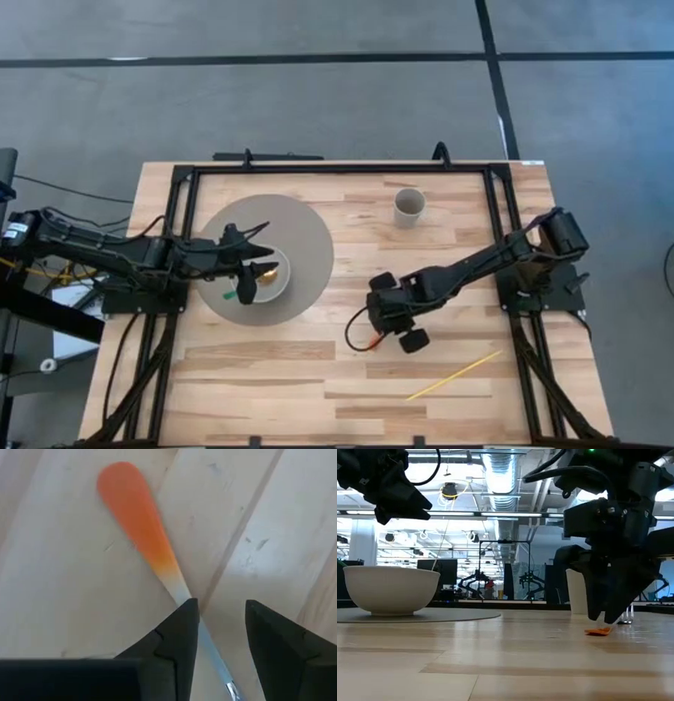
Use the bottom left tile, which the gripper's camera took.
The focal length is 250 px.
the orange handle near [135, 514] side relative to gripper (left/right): left
